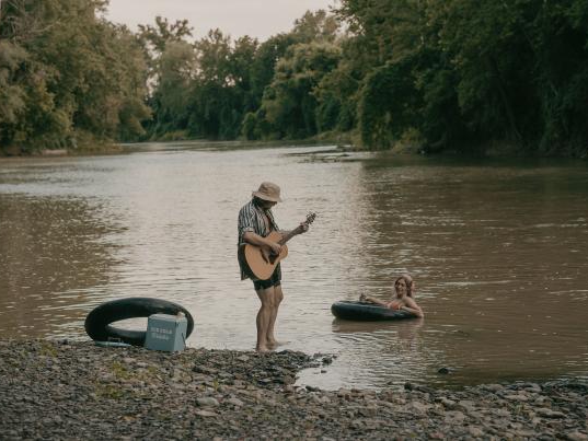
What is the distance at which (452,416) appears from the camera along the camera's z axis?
8.46 meters

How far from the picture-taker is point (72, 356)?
1067cm

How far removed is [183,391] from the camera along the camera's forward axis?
9212 millimetres

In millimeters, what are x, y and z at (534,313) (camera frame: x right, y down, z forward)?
(3189, 1232, 14027)

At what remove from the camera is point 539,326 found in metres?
13.1

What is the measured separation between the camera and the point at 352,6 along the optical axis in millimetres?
70656

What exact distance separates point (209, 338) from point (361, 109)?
2199 inches

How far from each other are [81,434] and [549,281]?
10.6m

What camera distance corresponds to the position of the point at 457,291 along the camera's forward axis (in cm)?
1599

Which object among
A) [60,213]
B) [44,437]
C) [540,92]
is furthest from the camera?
[540,92]

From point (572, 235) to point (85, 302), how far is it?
36.8 ft

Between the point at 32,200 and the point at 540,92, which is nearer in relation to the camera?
the point at 32,200

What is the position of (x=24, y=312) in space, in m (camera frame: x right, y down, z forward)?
(-3.80, 1.30, 15.00)

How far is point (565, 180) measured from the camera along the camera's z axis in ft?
126

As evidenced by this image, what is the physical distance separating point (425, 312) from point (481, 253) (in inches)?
240

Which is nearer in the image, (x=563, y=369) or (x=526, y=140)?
(x=563, y=369)

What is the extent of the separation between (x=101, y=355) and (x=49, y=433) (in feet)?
11.0

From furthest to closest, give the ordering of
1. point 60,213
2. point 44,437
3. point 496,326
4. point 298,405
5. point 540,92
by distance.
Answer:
point 540,92 > point 60,213 > point 496,326 > point 298,405 > point 44,437

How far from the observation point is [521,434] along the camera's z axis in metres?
7.92

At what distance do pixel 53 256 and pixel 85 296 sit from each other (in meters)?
5.49

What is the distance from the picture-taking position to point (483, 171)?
4712 centimetres

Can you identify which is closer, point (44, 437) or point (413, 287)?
point (44, 437)

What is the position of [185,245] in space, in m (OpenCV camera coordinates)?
(-2.35, 0.55, 23.01)
